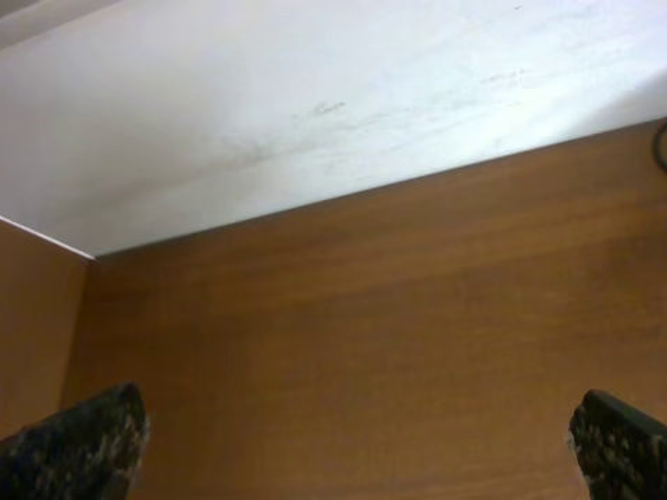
Seen from the camera, the surface at [610, 470] lies at a depth of 3.2 in.
The distance from the camera to the surface at [4, 435] minus the distance to the surface at [559, 222] comes out to 4.2 in.
The surface at [9, 53] sits 17.7 in from the camera.
Between the surface at [4, 435] and the surface at [605, 225], the distance is 32.8 in.
Measured from the camera, the surface at [605, 225] is 20.4 in away.
The depth of the surface at [343, 332] is 23.3 in.
The z-distance from the camera to the surface at [459, 129] is 22.1 in.
